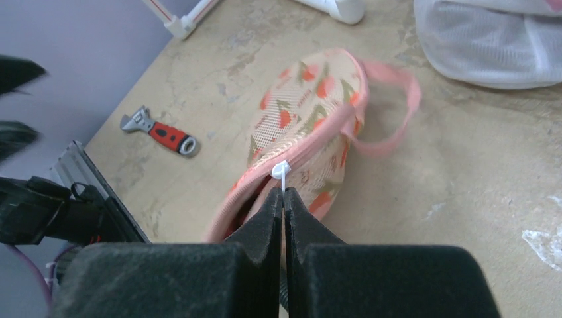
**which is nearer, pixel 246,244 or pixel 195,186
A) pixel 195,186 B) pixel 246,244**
B

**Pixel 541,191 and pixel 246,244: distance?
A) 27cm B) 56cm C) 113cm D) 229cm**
A

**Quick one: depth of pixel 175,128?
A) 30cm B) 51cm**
B

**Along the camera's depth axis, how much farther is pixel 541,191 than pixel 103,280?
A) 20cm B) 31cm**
A

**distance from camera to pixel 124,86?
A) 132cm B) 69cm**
B

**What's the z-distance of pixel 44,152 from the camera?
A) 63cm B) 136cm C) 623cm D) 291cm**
A

